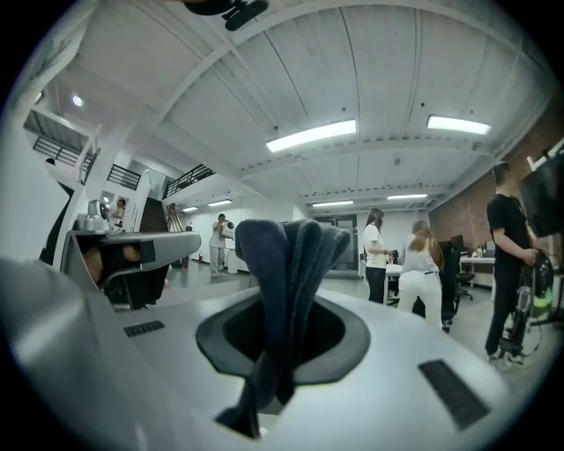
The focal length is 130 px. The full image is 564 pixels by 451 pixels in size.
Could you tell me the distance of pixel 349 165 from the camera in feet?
8.604

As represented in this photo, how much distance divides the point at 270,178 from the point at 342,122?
2385 mm

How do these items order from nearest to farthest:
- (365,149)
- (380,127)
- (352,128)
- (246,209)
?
(352,128) → (380,127) → (365,149) → (246,209)

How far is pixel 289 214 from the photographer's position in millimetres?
3662

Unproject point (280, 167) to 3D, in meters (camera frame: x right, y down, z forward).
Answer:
(-0.106, -1.087, 2.549)

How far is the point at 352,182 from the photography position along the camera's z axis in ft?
10.935

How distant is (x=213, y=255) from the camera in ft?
9.903

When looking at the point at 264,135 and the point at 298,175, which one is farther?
the point at 298,175

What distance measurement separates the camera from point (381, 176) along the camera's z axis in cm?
286.1

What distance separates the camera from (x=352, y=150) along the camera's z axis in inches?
77.55

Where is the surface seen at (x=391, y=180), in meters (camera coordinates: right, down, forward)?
(2.813, -1.118, 2.912)

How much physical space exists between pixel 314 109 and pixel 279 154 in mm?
1134

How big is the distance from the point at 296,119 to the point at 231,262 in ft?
12.626

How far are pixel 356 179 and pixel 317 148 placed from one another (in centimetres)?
155.9

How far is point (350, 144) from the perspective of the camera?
1998 millimetres

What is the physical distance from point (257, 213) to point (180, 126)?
3.001 m

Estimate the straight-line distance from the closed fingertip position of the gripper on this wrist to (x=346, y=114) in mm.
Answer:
2234

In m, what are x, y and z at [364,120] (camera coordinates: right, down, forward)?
(1.143, -1.488, 1.491)

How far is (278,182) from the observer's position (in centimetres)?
359.0

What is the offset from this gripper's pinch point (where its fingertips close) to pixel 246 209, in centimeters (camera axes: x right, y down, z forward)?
(-132.9, -48.8, 426.0)

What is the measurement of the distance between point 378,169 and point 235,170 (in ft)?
11.022

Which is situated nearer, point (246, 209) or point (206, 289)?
point (206, 289)

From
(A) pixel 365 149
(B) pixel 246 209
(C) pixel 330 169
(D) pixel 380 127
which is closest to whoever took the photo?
(D) pixel 380 127

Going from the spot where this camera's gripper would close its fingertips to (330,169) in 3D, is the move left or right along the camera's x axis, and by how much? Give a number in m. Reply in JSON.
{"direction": "right", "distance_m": 1.037}

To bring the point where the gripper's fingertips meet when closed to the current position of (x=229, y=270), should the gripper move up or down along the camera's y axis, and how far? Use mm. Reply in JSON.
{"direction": "down", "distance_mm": 1402}

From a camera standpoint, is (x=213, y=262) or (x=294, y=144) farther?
(x=213, y=262)

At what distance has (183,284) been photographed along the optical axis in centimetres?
201.2
